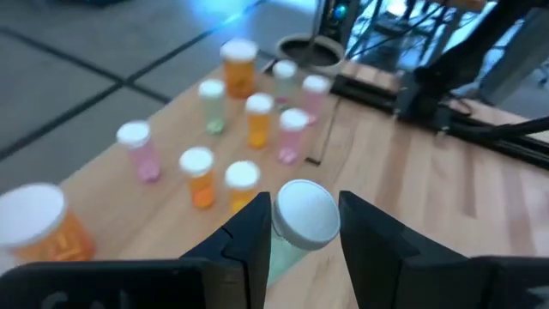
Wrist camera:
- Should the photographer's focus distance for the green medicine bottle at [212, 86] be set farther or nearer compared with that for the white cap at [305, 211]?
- farther
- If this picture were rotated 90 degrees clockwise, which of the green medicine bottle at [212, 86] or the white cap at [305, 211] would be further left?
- the white cap
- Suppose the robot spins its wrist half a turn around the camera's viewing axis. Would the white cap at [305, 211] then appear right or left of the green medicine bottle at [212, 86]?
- left
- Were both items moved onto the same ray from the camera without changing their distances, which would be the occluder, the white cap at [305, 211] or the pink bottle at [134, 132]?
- the white cap
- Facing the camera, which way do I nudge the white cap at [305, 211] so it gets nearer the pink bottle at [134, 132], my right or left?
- right
